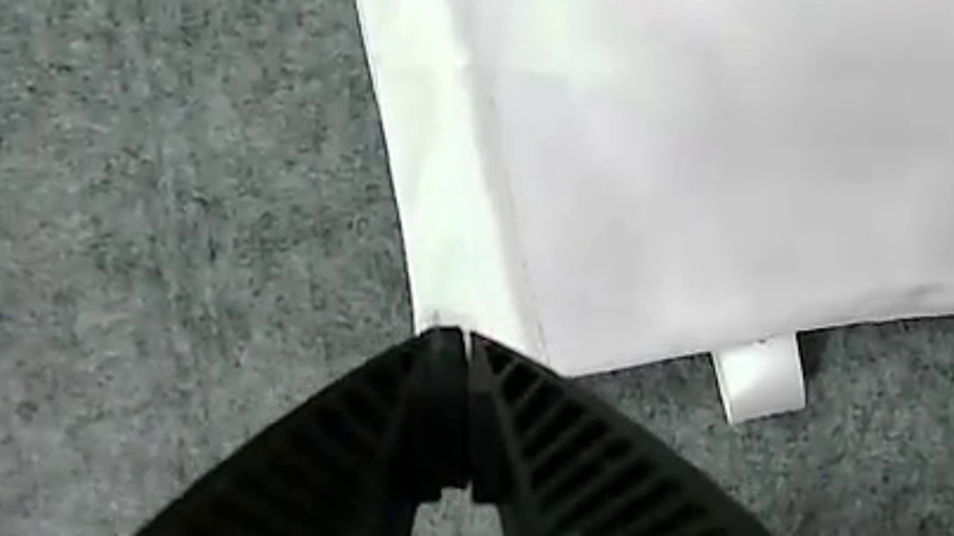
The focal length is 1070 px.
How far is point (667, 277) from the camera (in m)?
0.188
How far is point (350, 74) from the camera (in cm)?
20.1
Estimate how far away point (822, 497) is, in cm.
19.2
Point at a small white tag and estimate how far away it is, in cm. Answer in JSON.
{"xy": [756, 376], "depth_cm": 18.9}
